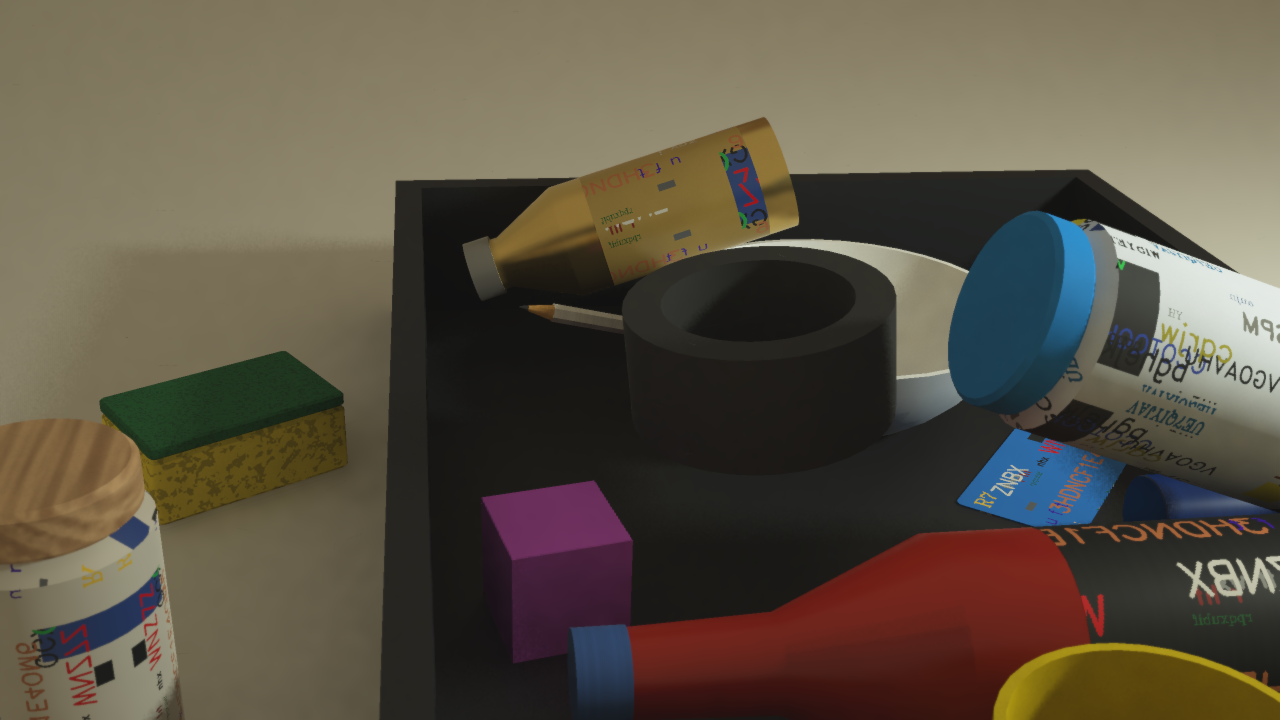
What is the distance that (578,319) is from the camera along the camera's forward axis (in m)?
0.593

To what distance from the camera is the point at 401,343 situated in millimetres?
570

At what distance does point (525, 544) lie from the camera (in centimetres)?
48.8

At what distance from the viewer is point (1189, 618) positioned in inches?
16.63

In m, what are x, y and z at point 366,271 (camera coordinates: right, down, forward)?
(-0.165, -0.053, 0.845)

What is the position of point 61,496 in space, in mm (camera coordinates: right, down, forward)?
(-149, 35, 362)

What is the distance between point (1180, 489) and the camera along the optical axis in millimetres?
553

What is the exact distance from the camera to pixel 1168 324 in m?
0.446

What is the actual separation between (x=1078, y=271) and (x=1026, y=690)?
14.7 centimetres

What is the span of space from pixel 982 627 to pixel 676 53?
1.070 metres

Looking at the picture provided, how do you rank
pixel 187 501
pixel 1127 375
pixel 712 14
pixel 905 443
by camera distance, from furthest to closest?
pixel 712 14, pixel 905 443, pixel 187 501, pixel 1127 375

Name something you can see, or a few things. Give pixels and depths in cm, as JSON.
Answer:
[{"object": "bottle", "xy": [642, 216], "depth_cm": 67.5}, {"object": "card", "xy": [1042, 482], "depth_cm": 62.6}]

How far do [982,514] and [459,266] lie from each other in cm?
32.4

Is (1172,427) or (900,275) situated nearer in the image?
(1172,427)

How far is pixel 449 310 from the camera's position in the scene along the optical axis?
786 millimetres

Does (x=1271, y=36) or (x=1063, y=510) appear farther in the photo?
(x=1271, y=36)

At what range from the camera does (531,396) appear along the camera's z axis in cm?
69.1

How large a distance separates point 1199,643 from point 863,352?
0.154 m
